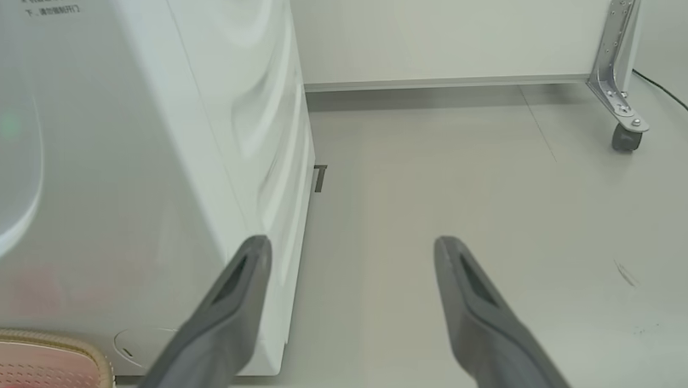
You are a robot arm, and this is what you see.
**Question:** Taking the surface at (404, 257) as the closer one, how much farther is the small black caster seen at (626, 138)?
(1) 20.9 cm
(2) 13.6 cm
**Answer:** (2) 13.6 cm

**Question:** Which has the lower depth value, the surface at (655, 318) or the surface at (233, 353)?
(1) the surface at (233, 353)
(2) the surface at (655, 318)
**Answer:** (1) the surface at (233, 353)

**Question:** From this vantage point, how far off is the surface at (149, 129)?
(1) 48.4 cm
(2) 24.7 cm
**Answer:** (2) 24.7 cm

